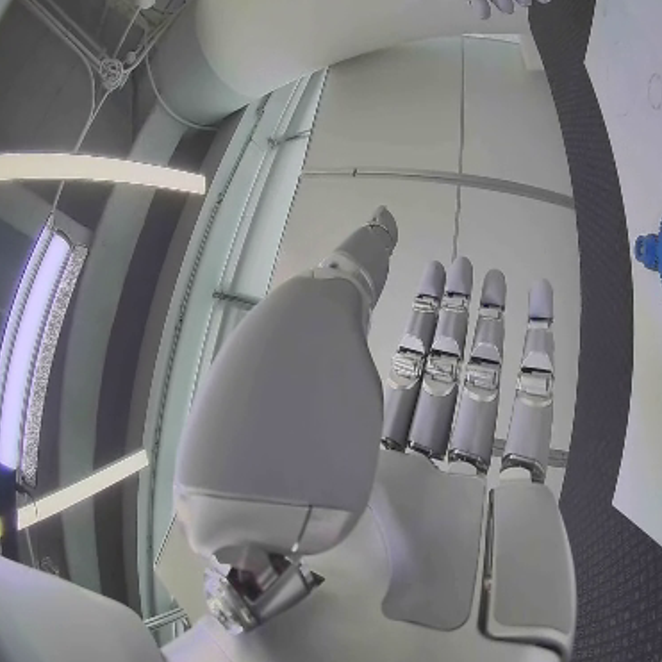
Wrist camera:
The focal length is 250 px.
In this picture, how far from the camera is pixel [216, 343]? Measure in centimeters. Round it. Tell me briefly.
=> The camera is 150 centimetres from pixel [216, 343].
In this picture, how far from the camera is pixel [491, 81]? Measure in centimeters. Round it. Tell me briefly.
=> The camera is 81 centimetres from pixel [491, 81].
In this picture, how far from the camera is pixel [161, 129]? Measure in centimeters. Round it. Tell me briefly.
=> The camera is 129 centimetres from pixel [161, 129].
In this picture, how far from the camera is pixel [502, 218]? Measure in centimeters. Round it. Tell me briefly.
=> The camera is 72 centimetres from pixel [502, 218].
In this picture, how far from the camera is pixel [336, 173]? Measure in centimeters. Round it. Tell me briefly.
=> The camera is 108 centimetres from pixel [336, 173].
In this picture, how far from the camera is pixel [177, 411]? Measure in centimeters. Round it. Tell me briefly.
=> The camera is 139 centimetres from pixel [177, 411].
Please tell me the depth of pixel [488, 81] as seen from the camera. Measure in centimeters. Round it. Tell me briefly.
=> Maybe 82 centimetres.
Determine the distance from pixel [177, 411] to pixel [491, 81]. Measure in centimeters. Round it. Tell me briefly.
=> Somewhere around 238 centimetres.
